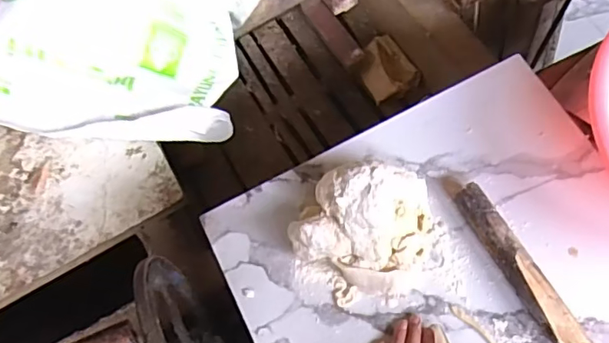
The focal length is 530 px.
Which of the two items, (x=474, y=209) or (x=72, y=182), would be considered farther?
(x=72, y=182)

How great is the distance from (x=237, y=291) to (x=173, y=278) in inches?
3.21

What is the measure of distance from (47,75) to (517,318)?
85.6 centimetres

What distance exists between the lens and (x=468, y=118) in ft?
2.313

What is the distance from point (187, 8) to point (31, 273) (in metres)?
0.522

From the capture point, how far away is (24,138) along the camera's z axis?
42.37 inches

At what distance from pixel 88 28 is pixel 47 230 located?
351 millimetres

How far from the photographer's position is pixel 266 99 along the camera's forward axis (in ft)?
4.067

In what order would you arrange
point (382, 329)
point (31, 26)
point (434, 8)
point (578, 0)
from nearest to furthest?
point (382, 329) < point (31, 26) < point (434, 8) < point (578, 0)

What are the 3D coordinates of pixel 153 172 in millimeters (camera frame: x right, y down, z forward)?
(-263, 7, 995)

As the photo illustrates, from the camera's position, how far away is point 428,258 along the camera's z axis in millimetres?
634

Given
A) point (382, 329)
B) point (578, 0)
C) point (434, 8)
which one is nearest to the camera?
point (382, 329)

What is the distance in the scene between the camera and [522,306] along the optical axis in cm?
58.7

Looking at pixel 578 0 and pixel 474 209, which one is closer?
pixel 474 209

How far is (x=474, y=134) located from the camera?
0.695 m

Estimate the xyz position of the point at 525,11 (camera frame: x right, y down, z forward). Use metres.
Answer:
(0.468, -0.331, 1.119)

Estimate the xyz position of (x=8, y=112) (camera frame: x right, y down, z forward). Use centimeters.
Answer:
(-48.8, -9.1, 97.5)

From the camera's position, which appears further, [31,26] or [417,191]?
[31,26]

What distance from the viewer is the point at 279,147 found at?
3.881ft

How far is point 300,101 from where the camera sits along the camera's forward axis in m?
1.231

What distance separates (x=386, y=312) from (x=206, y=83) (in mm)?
577

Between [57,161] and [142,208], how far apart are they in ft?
0.658

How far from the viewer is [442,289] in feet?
2.015
